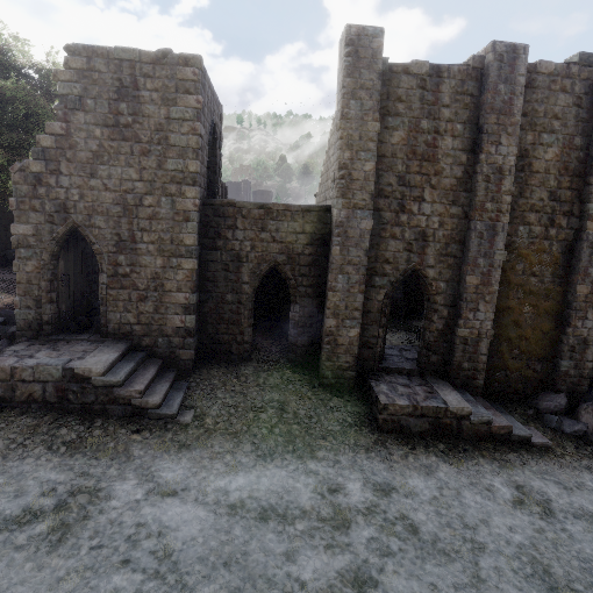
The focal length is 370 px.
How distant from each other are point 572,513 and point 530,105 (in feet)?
42.5

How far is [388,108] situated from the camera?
12601 mm

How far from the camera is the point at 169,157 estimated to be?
40.2ft

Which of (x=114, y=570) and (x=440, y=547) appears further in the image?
(x=440, y=547)

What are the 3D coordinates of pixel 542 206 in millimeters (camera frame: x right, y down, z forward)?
(9134, -3385, 13515)

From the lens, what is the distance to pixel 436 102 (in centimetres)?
1259

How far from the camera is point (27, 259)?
12.6m

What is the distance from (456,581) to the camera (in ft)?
27.9

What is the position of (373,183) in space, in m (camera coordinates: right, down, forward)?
(2.71, -4.01, 12.75)

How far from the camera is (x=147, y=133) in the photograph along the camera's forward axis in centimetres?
1203

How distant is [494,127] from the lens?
12.5 meters

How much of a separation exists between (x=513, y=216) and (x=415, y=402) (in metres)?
7.72

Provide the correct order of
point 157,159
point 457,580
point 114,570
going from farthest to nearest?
1. point 157,159
2. point 457,580
3. point 114,570

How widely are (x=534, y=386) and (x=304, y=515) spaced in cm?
1087

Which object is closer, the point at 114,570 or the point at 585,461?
the point at 114,570

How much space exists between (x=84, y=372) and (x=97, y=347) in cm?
178

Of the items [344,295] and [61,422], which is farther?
[344,295]

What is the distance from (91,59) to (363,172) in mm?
9543

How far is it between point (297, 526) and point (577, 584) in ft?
20.9

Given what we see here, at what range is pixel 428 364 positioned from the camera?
47.8 ft

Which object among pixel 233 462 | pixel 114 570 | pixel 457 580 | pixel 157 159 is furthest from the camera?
pixel 157 159

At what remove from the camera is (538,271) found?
1404 cm

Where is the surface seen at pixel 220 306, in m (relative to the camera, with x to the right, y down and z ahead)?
(-2.96, 0.33, 14.61)
